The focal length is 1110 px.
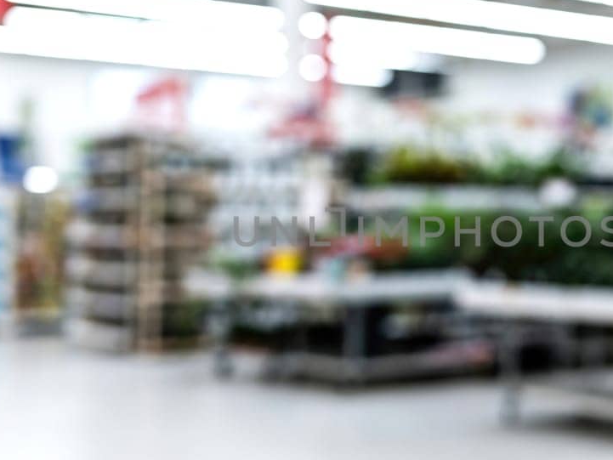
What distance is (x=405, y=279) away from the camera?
833cm

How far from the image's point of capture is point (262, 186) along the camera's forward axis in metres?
10.9

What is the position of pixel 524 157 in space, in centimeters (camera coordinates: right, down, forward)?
(194, -64, 978)

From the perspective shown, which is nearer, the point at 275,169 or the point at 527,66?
the point at 275,169

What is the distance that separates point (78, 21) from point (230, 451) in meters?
10.5

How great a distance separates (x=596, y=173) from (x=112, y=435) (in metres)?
6.39

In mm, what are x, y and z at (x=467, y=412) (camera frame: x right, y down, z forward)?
(1046, 1192, 7186)

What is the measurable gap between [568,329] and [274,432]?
361cm

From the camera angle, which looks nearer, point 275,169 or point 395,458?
point 395,458

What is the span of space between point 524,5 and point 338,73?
738 cm

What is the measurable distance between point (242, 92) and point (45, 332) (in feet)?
26.9

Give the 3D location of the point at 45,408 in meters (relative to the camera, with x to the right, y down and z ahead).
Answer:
(-1.70, 1.17, 7.53)

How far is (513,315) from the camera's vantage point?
22.5 feet

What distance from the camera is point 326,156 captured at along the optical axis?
9.66m

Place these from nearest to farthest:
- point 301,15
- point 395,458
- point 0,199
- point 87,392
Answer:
point 395,458 → point 87,392 → point 301,15 → point 0,199

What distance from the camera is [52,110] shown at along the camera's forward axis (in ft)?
71.4

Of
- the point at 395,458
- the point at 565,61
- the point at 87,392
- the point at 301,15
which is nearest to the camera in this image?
the point at 395,458

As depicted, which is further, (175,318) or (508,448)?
(175,318)

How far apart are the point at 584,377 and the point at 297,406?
245 cm

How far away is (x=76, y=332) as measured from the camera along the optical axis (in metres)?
11.6

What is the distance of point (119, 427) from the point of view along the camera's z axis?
6.74 meters

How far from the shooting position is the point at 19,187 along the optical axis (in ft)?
54.3

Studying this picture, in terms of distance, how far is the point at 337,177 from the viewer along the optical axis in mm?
9713
